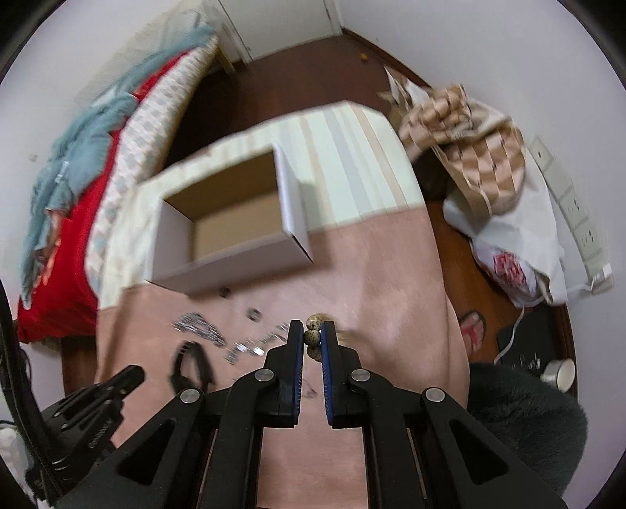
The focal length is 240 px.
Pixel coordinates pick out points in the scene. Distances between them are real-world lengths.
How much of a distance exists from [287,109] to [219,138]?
1.330 feet

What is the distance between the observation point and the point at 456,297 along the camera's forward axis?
1.910 ft

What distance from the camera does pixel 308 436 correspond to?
19.9cm

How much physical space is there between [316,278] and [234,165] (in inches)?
6.41

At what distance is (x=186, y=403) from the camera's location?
0.056m

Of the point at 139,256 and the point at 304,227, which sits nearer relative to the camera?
the point at 304,227

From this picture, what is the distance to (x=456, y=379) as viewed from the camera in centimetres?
19.5

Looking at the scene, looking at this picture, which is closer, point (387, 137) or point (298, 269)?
point (298, 269)

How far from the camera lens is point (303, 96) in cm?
108.6

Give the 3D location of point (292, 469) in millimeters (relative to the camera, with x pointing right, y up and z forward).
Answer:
(-20, -216, 187)

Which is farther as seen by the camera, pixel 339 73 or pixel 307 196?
pixel 339 73

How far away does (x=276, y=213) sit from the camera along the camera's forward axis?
29.1cm

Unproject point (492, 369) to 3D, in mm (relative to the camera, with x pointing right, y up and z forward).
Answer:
(276, -158, 265)

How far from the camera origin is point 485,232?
0.517m

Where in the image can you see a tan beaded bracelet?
[313,331]

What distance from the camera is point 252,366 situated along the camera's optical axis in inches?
9.36

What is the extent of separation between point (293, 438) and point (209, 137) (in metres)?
1.456

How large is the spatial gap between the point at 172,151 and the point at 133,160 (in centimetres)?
95.4
